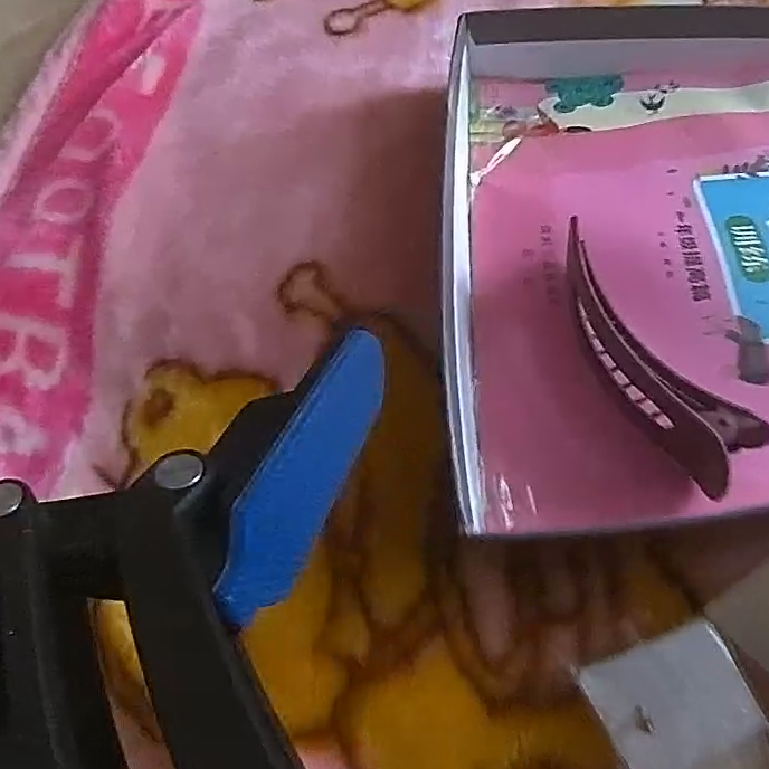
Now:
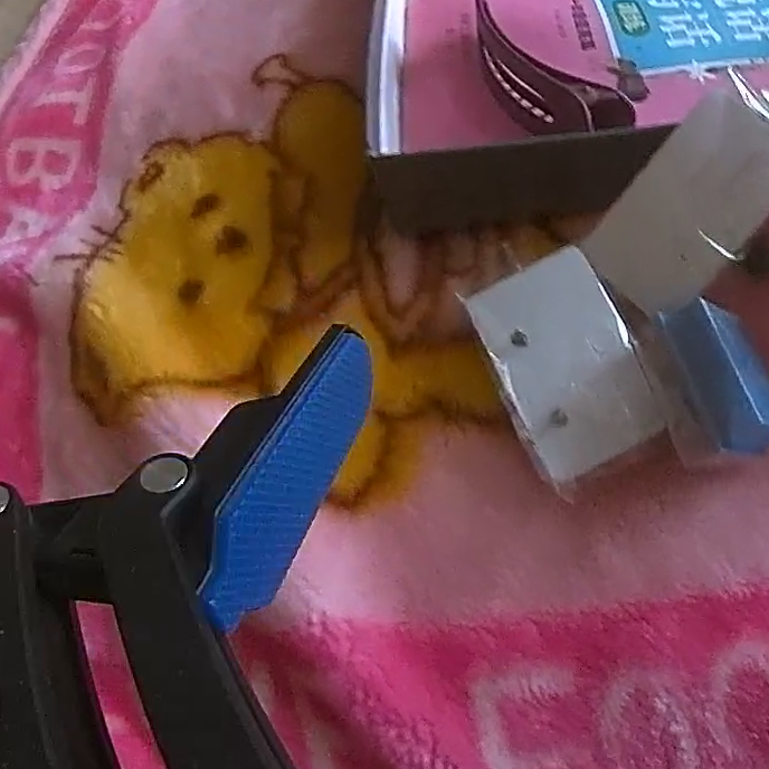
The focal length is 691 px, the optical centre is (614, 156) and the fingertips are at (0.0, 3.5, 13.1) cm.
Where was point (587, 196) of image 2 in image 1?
[715, 538]
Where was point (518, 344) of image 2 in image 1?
[642, 729]
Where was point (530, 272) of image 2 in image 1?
[653, 647]
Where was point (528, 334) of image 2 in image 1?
[653, 717]
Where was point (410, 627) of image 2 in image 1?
out of view
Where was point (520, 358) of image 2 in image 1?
[645, 744]
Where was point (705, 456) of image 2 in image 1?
out of view
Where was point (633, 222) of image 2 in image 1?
out of view
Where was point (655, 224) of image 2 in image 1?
out of view
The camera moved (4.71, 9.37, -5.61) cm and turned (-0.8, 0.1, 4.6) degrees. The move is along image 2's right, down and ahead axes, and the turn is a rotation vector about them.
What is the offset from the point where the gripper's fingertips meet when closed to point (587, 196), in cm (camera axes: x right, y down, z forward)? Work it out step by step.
Same point in image 1: (715, 538)
Lens distortion: too large to triangulate
Depth ≈ 23.6 cm
Right of the camera = (x - centre x) · depth / focal length = (587 - 614) · 23.6 / 691 = -0.9 cm
Down from the camera = (y - centre y) · depth / focal length = (196 - 156) · 23.6 / 691 = 1.4 cm
Offset = (right, down, depth) - fingertips = (-0.9, 1.4, 23.6) - (0.0, 3.5, 13.1) = (-0.9, -2.1, 10.5) cm
Would the fingertips close on that exact spot? no
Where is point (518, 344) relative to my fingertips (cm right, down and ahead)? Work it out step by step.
Same point in image 1: (642, 729)
Lens distortion: too large to triangulate
Depth ≈ 19.4 cm
Right of the camera ≈ -2.8 cm
Down from the camera ≈ 5.5 cm
Offset = (right, down, depth) - fingertips = (-2.8, 5.5, 19.4) - (0.0, 3.5, 13.1) = (-2.8, 2.0, 6.3) cm
Would the fingertips close on that exact spot? no
